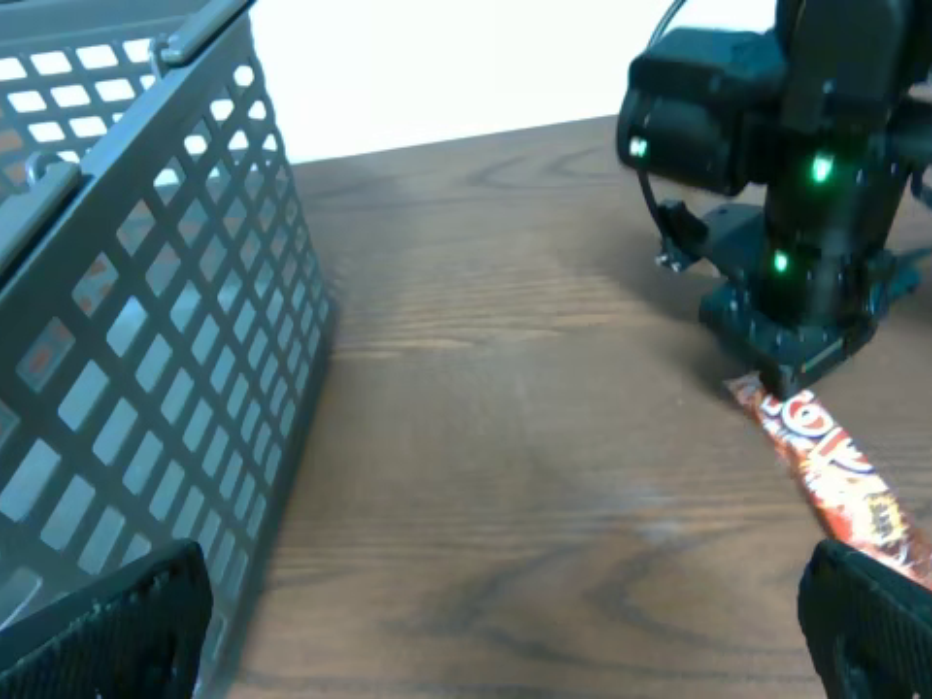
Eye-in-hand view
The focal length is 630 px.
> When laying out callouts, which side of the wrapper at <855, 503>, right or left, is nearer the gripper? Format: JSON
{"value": "left"}
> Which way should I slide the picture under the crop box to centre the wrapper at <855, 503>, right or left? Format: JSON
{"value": "left"}
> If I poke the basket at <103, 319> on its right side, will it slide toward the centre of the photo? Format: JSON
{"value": "no"}
